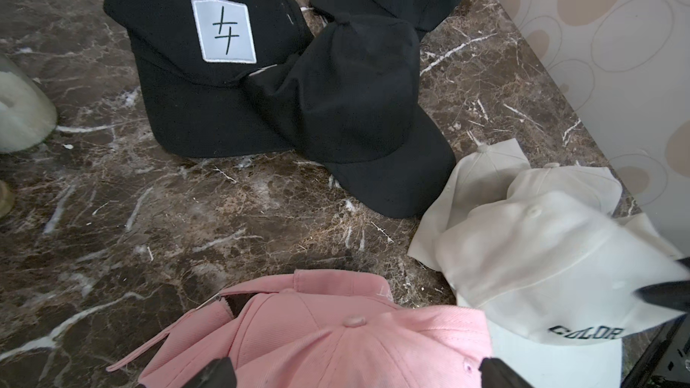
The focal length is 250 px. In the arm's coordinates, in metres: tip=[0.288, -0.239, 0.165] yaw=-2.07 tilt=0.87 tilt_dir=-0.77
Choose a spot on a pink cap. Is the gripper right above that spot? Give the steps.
Pink cap: pixel (357, 372)
Where the gripper would land: (332, 357)
Offset right in the picture ≈ 0.010 m
Offset up in the picture ≈ -0.006 m
Picture right, in the arm's axes = (cos(yaw), sin(yaw)) = (cos(-2.07), sin(-2.07)) = (-0.479, -0.878)
Picture up, in the arm's axes = (-sin(yaw), cos(yaw)) = (0.878, -0.479)
Move = offset right * picture right + offset up * picture up = 0.010 * (-0.479, -0.878) + (-0.006) * (0.878, -0.479) = (-0.010, -0.006) m
Target = tip + move = (0.288, -0.239) + (-0.010, -0.006) = (0.278, -0.245) m
Distance to move = sqrt((-0.010)^2 + (-0.006)^2) = 0.012 m
Lined up (within 0.02 m)? 0.012 < 0.02, so yes
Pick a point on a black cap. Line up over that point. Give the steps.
Black cap: pixel (337, 98)
Where the gripper would land: (332, 357)
Offset right in the picture ≈ 0.002 m
Offset up in the picture ≈ 0.184 m
Picture right, in the arm's axes = (cos(yaw), sin(yaw)) = (cos(-2.07), sin(-2.07)) = (-0.479, -0.878)
Picture up, in the arm's axes = (-sin(yaw), cos(yaw)) = (0.878, -0.479)
Move = offset right * picture right + offset up * picture up = 0.002 * (-0.479, -0.878) + 0.184 * (0.878, -0.479) = (0.161, -0.090) m
Target = tip + move = (0.288, -0.239) + (0.161, -0.090) = (0.449, -0.329) m
Distance to move = sqrt(0.161^2 + (-0.090)^2) = 0.184 m
Lined up already (within 0.02 m)? 0.184 >= 0.02, so no
